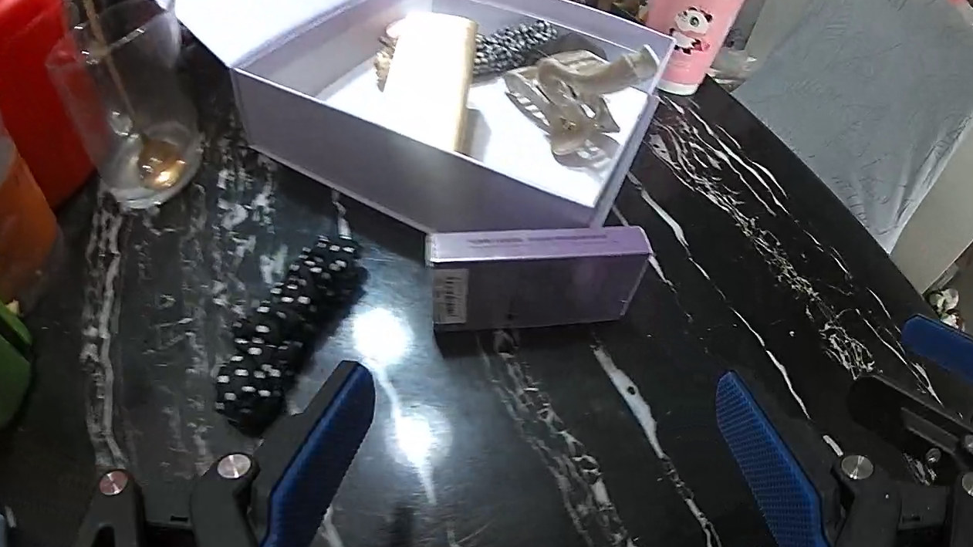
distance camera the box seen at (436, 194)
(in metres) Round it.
About 0.22 metres.
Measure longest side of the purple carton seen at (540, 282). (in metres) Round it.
Probably 0.09 metres.
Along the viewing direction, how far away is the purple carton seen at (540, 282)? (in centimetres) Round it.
19 centimetres from the camera.
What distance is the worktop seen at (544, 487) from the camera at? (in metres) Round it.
About 0.17 metres.
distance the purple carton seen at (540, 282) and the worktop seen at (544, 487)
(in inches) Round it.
Best guess: 3 inches.
